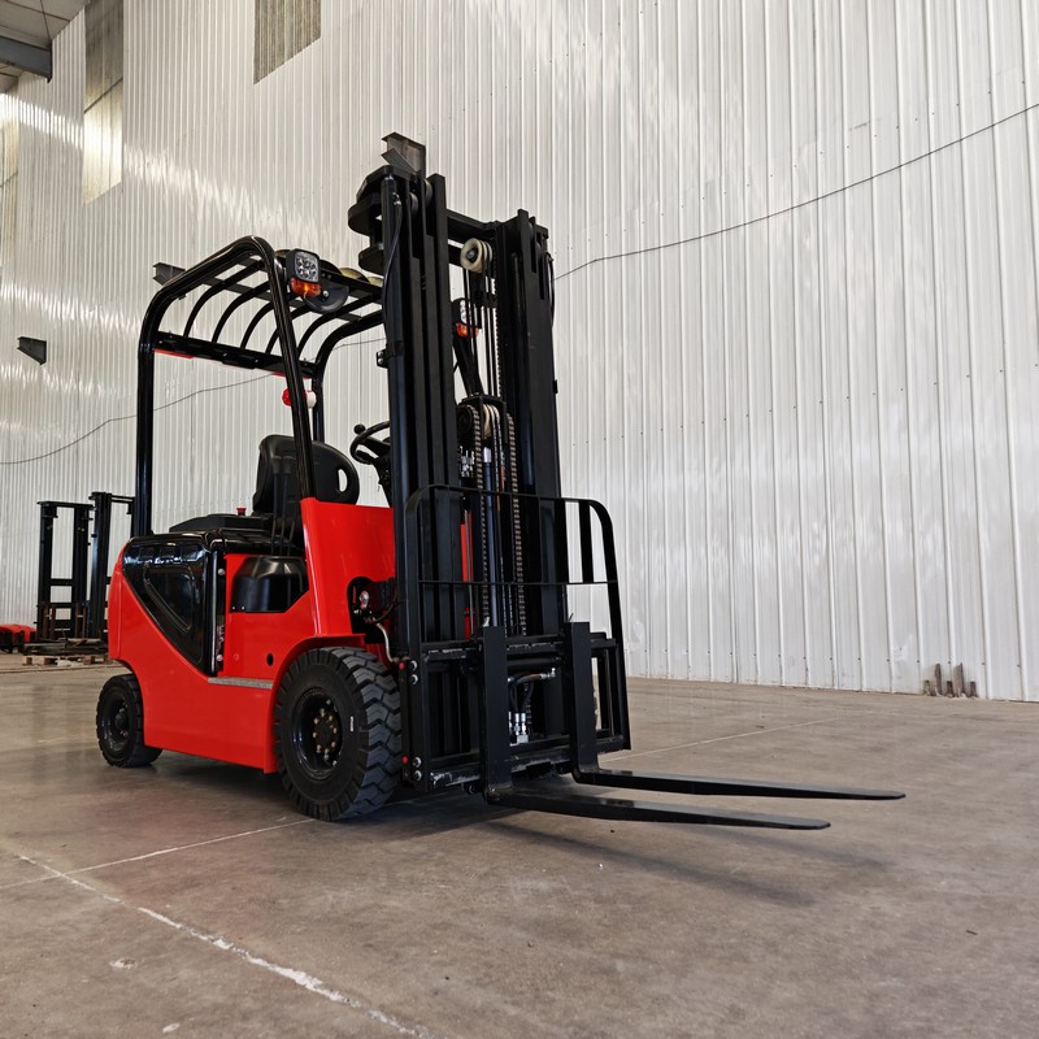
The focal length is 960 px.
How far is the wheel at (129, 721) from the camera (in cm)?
409.7
